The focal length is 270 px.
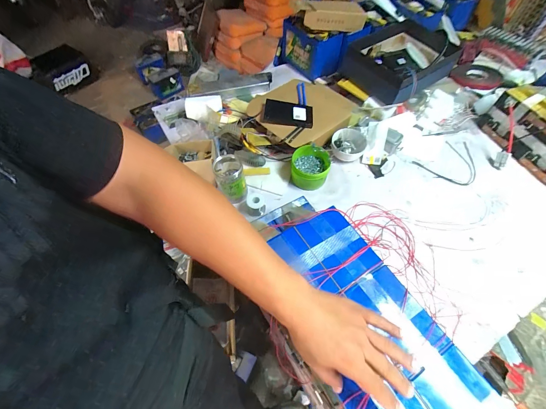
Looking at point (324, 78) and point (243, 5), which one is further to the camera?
point (243, 5)

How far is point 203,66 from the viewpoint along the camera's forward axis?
7.823 ft

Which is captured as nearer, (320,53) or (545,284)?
(545,284)

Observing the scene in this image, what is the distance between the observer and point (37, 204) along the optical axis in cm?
20.9

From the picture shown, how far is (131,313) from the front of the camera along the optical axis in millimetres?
270

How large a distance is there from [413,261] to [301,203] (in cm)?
34.5

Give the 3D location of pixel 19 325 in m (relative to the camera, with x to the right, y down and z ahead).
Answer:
(-0.169, 0.081, 0.181)

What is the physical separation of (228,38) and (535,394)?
9.198ft

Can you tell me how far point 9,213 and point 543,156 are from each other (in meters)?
1.192

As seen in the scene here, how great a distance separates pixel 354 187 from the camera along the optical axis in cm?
86.1

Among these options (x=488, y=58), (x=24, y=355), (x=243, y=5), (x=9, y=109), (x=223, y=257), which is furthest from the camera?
(x=243, y=5)

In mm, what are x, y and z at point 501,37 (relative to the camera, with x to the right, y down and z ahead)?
(911, -667, 1087)

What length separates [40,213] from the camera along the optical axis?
0.212 metres

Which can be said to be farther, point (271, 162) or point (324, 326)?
point (271, 162)

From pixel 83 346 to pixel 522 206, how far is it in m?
1.083

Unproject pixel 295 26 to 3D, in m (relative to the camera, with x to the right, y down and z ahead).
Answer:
(0.090, -0.721, 1.102)

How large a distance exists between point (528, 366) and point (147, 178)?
1708 mm

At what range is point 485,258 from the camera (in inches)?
28.46

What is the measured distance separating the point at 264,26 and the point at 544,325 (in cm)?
263.4

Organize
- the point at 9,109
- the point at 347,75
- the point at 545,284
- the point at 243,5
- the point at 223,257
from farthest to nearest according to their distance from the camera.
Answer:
1. the point at 243,5
2. the point at 347,75
3. the point at 545,284
4. the point at 223,257
5. the point at 9,109

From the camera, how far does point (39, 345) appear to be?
18.8 cm

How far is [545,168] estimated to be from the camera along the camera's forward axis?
831 mm

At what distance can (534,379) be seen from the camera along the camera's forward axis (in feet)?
3.845
